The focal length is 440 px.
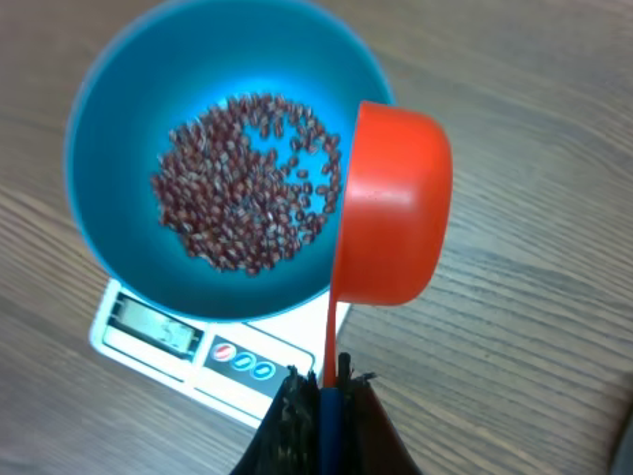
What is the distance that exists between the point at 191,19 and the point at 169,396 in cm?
24.1

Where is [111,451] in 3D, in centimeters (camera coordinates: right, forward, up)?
(-14.3, 31.4, -14.9)

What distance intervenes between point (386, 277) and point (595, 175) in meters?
0.252

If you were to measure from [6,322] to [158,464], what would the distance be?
0.152 metres

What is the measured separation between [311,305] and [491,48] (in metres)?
0.224

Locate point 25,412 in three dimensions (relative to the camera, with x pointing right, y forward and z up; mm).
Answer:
(-206, 323, -125)

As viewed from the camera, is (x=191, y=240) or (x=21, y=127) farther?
(x=21, y=127)

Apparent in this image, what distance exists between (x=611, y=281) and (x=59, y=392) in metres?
0.393

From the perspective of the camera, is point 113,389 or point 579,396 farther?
point 113,389

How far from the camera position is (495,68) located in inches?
12.25

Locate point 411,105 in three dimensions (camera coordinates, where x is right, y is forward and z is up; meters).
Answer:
(0.068, 0.315, 0.095)

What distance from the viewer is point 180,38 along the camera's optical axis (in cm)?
24.2

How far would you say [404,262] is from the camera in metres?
0.122

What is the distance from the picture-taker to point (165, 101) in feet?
0.885

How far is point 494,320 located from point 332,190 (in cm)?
14.2

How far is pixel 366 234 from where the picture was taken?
0.393ft

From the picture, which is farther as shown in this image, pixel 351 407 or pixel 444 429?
pixel 444 429

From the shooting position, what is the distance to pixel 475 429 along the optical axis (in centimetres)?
28.9

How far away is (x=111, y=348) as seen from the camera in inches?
12.03

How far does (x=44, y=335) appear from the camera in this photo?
1.073ft

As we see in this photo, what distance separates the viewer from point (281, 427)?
2.69 inches

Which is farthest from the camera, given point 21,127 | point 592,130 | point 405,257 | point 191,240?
point 21,127

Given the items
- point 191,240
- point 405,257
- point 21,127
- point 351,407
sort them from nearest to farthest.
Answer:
point 351,407 < point 405,257 < point 191,240 < point 21,127
